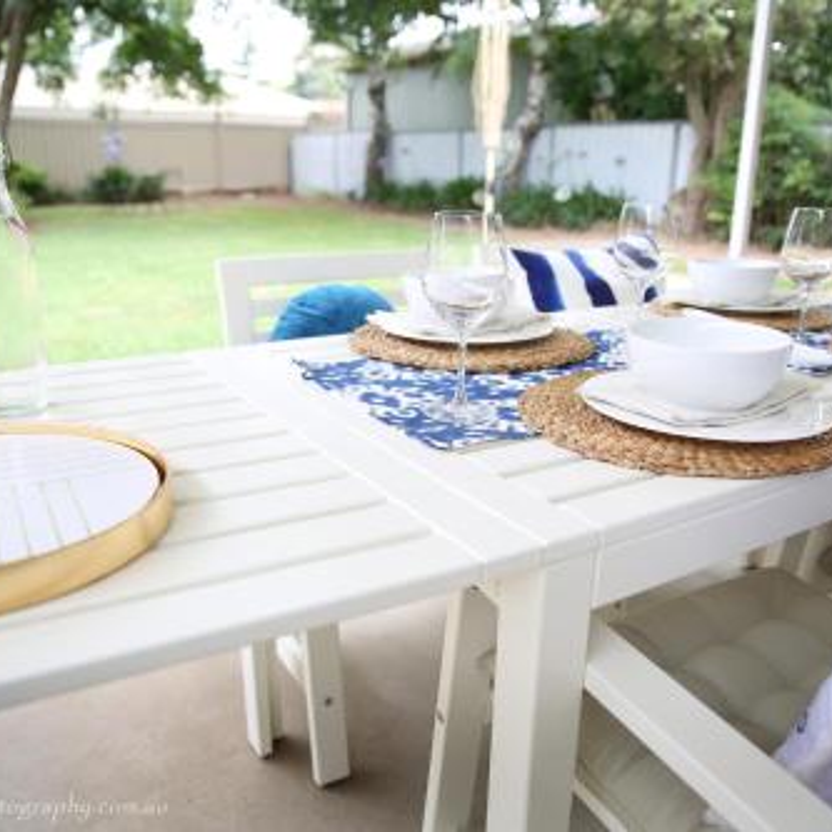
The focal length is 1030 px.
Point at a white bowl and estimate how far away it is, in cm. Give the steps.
Location: (705, 361)
Edges: (628, 353), (783, 368)
Apparent size = √((783 − 628)² + (368 − 353)²) = 156 px
Actual size ≈ 16.0 cm
Distance from the camera = focal length × actual size / apparent size = 1030 × 16.0 / 156 = 105.6 cm
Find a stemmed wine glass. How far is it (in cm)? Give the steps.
Location: (463, 288)
Edges: (458, 420), (468, 211)
Apparent size = √((468 − 458)² + (420 − 211)²) = 209 px
Actual size ≈ 23.5 cm
Distance from the camera = focal length × actual size / apparent size = 1030 × 23.5 / 209 = 115.8 cm
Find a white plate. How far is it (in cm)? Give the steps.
Location: (753, 430)
Edges: (580, 396), (830, 428)
Apparent size = √((830 − 580)² + (428 − 396)²) = 252 px
Actual size ≈ 26.4 cm
Distance from the camera = focal length × actual size / apparent size = 1030 × 26.4 / 252 = 107.9 cm
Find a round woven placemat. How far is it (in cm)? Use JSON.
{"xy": [670, 450], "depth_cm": 103.0}
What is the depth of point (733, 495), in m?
0.971
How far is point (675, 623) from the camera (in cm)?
128.6
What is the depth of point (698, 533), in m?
0.961
